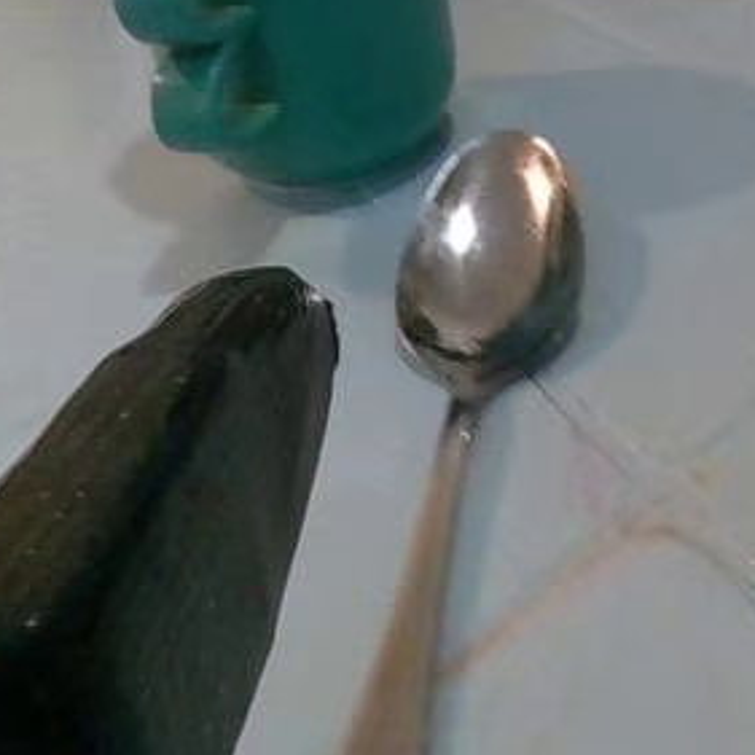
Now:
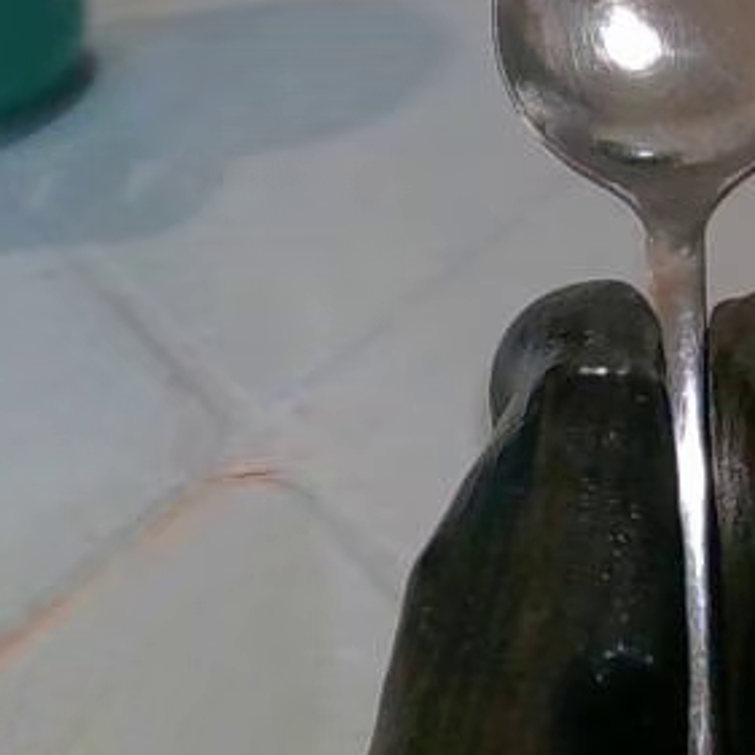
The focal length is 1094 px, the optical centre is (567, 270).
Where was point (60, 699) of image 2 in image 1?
[521, 715]
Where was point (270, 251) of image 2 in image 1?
[643, 317]
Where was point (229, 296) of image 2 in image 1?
[613, 357]
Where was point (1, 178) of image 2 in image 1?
[386, 225]
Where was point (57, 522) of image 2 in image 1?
[492, 553]
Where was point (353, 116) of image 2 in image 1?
[700, 191]
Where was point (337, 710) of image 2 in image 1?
out of view
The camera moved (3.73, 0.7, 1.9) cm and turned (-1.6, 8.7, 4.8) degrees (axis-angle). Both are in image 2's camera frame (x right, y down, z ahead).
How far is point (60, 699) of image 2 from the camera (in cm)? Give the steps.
Same point in image 1: (521, 715)
Lens distortion: small
Corrected for the turn = (521, 715) rotated by (1.6, -8.7, -4.8) degrees = (391, 696)
Shift in x = 391 - 60 = 331 px
Pixels from centre = 391 - 567 = -176 px
Depth = (focal length * move right - pixels from centre * move ahead) / shift = (1094 * 3.73 - (-176) * 1.9) / 331 = (4080.62 - (-334.4)) / 331 = 4415.02 / 331 = 13.3 cm
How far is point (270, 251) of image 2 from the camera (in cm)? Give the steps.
Same point in image 1: (643, 317)
Lens distortion: small
Corrected for the turn = (643, 317) rotated by (1.6, -8.7, -4.8) degrees = (479, 287)
Shift in x = 479 - 270 = 209 px
Pixels from centre = 479 - 567 = -88 px
Depth = (focal length * move right - pixels from centre * move ahead) / shift = (1094 * 3.73 - (-88) * 1.9) / 209 = (4080.62 - (-167.2)) / 209 = 4247.82 / 209 = 20.3 cm
